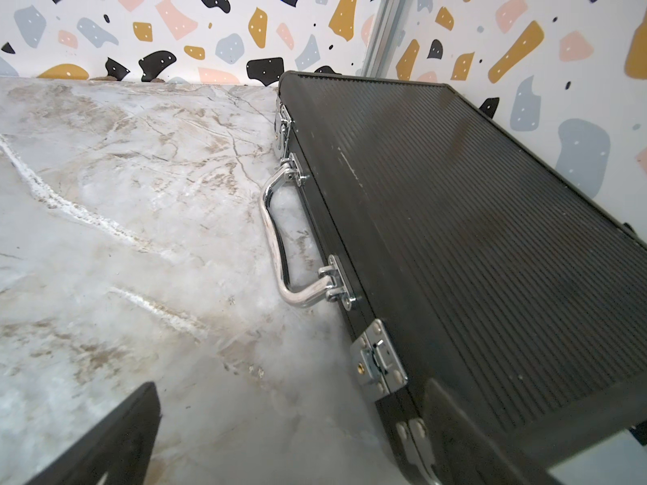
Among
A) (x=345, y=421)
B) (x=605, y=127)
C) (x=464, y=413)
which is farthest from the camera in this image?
(x=605, y=127)

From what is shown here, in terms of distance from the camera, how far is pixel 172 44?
0.329 m

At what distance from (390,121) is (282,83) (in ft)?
0.337

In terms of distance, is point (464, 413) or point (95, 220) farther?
point (95, 220)

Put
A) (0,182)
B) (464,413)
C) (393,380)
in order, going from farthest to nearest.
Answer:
1. (0,182)
2. (393,380)
3. (464,413)

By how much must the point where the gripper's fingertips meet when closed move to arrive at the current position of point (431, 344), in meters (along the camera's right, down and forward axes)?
(0.053, -0.012, 0.020)

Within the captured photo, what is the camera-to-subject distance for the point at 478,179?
20.2 cm

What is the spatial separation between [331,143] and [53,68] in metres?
0.386

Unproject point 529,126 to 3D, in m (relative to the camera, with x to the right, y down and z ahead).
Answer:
(0.185, -0.099, 0.270)

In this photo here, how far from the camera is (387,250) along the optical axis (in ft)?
0.452

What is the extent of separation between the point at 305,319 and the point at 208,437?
79 mm

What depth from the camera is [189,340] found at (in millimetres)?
151

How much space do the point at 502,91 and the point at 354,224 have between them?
0.796 feet

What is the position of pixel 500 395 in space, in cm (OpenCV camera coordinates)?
(6.3, 5.2, 10.7)

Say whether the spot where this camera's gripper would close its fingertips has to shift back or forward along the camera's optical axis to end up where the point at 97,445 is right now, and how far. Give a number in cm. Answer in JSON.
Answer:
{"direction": "back", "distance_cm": 3.4}

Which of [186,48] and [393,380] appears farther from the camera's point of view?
[186,48]

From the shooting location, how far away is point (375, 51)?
1.343 feet

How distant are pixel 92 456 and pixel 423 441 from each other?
0.111 metres

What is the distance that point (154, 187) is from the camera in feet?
0.700

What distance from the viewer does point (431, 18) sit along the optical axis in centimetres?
35.1

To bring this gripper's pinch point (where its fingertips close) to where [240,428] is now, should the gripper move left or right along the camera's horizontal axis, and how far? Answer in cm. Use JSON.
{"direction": "left", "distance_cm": 3.2}

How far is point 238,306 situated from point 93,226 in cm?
12.2

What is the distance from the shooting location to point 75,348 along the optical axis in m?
0.134

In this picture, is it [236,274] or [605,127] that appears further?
[605,127]

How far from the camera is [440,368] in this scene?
0.364 feet

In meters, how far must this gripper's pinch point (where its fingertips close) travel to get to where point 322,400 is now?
0.065

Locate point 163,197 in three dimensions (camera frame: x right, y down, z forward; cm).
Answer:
(-13.2, -3.4, 20.9)
